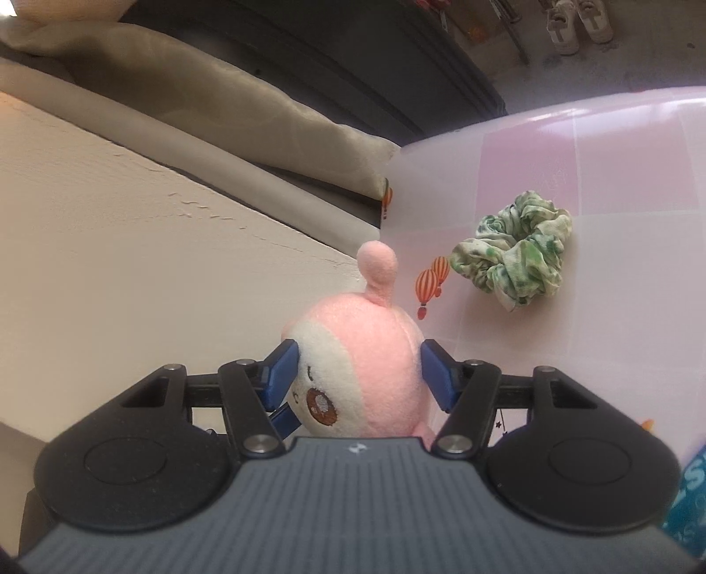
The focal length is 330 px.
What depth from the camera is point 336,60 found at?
0.388m

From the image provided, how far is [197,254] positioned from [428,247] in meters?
0.215

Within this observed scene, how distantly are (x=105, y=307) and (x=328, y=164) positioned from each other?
0.256m

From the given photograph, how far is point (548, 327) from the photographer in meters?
0.202

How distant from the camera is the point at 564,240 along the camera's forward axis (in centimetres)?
19.6

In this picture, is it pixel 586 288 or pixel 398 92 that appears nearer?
pixel 586 288

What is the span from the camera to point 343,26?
0.385 metres

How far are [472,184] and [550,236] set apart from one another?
12.4cm

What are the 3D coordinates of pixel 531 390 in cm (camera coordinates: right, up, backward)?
(4.6, -3.2, -7.6)

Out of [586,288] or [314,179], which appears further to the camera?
[314,179]

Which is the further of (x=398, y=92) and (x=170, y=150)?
(x=398, y=92)

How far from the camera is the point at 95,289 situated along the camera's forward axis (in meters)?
0.205

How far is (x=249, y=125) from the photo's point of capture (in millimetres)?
276

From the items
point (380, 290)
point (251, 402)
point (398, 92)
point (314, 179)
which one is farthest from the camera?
point (398, 92)

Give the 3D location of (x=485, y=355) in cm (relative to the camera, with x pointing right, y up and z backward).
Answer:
(9.6, -6.5, -23.6)

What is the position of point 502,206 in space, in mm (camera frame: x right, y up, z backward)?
(121, 55, -260)

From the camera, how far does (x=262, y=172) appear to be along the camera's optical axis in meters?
0.298

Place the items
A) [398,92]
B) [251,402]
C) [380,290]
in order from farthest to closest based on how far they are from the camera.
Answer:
[398,92] → [380,290] → [251,402]

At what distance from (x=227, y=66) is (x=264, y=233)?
0.170 meters

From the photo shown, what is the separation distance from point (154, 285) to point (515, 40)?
1.111 meters

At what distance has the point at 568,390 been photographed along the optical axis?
0.236 feet

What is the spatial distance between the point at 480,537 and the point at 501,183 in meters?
0.283

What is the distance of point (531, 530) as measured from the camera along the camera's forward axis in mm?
33
